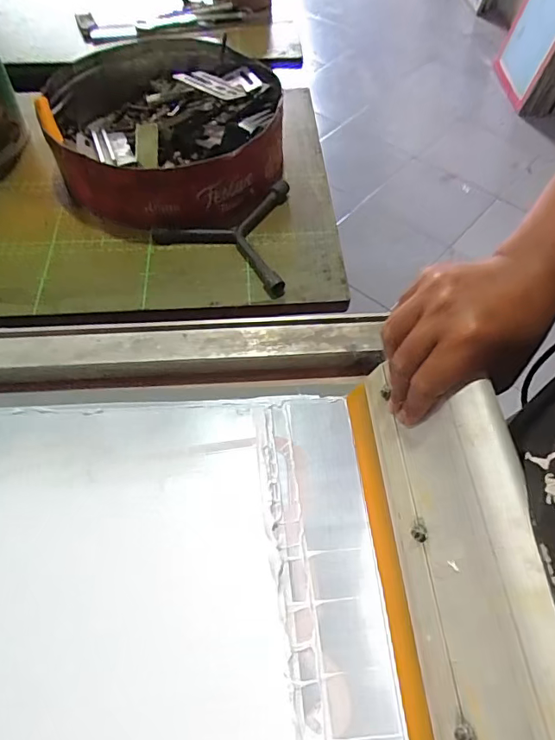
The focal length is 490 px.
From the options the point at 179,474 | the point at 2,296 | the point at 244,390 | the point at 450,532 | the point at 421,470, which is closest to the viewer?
the point at 450,532

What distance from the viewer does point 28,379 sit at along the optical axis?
0.41 meters

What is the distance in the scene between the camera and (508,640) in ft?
0.75

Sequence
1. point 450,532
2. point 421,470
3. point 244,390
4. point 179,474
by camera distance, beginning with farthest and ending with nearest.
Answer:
point 244,390 → point 179,474 → point 421,470 → point 450,532

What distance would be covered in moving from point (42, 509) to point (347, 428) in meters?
0.24

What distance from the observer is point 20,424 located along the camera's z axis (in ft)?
1.28

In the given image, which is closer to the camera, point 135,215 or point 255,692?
point 255,692

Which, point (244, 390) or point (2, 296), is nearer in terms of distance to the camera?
point (244, 390)

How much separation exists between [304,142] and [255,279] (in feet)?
0.79

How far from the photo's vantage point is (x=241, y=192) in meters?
0.52

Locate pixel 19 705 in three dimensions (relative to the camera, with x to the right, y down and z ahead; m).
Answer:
(-0.157, 0.204, 0.297)

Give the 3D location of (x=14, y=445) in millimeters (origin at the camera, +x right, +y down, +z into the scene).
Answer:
(-205, 59, 382)

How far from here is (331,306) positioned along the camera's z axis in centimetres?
47.7

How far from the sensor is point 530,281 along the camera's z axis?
299 mm

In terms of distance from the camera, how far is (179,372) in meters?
0.42

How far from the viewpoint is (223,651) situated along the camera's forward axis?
0.31m

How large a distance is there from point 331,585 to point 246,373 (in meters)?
0.18

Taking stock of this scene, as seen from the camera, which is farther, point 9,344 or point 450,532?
point 9,344

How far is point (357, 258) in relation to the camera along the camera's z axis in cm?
178.8

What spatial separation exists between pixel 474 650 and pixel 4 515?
0.32 metres

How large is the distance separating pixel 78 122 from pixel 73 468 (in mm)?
448

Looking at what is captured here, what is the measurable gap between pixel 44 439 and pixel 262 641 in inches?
8.77

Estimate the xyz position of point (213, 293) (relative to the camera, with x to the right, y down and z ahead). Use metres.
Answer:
(-0.063, -0.075, 0.478)
